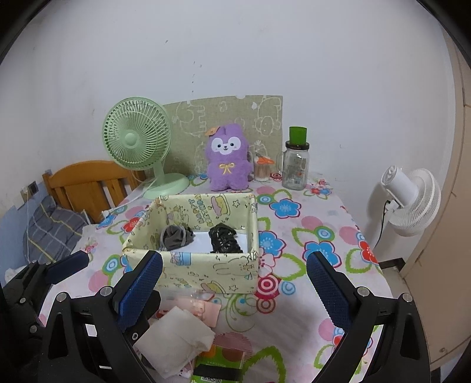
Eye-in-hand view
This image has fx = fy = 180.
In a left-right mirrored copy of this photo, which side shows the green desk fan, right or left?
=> right
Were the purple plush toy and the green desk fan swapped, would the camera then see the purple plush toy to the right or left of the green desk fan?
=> left
